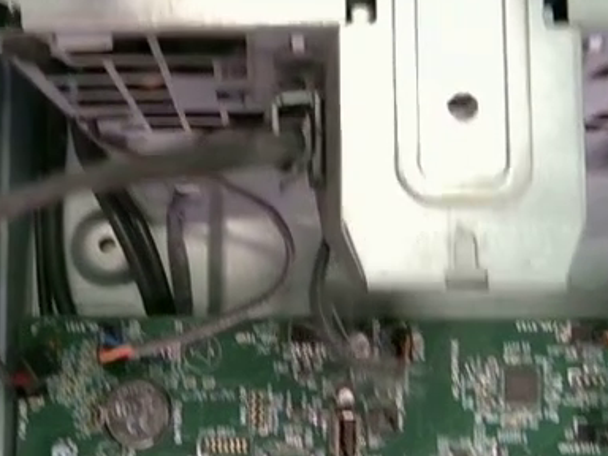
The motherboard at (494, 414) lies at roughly 8.0 inches from the camera.
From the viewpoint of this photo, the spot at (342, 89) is 4.9 inches away.
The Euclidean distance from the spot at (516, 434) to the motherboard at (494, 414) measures 0.4 inches.
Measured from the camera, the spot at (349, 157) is 4.8 inches away.
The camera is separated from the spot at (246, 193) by 8.5 inches.
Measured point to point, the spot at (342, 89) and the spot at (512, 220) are 1.6 inches apart.
